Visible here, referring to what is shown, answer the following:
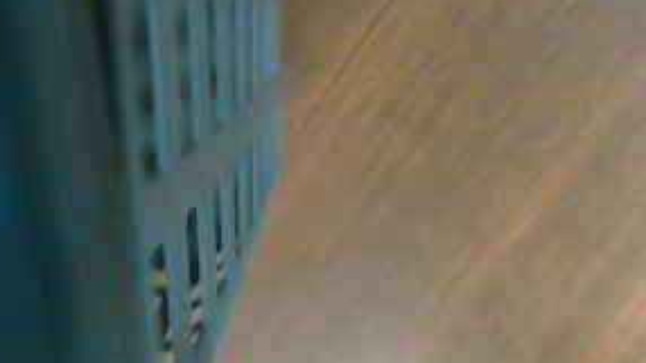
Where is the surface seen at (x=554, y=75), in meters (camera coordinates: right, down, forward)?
(0.096, -0.045, 0.299)

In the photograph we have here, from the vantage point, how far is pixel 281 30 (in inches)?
12.44

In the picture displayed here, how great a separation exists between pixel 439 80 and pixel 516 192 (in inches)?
2.31

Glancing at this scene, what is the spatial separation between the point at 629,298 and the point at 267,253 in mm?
166

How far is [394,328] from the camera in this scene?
338mm

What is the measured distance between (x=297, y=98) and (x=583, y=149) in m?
0.124

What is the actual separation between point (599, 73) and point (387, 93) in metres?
0.089

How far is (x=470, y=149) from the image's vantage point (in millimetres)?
313

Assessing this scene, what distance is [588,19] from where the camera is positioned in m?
0.292

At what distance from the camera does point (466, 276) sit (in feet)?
1.069

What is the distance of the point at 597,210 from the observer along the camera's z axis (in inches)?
12.14

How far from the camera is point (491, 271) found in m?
0.323

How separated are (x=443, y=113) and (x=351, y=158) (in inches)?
1.75

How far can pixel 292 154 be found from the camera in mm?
327

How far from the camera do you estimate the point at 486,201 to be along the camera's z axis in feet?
1.038

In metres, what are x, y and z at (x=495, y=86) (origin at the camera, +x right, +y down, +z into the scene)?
(0.073, -0.040, 0.305)

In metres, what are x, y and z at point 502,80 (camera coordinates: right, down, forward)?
(0.075, -0.043, 0.304)

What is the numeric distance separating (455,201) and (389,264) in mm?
42
